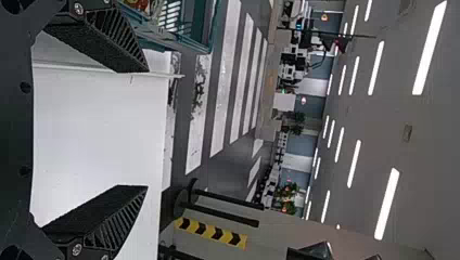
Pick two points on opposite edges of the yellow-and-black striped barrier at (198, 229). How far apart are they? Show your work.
True size: about 79.2 cm
Opposite edges: (174, 222), (245, 242)
Size in the image = sqrt((245 - 174)^2 + (242 - 222)^2) = 74 px
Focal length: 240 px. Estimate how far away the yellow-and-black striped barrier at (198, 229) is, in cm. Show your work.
Depth = focal length * true size / size in the image = 240 * 79.2 / 74 = 256.9 cm
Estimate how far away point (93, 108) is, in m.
0.393
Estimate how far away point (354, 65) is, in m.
7.963
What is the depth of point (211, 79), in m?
2.834
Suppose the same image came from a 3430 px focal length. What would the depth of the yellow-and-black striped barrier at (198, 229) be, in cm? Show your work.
Depth = focal length * true size / size in the image = 3430 * 79.2 / 74 = 3671.0 cm
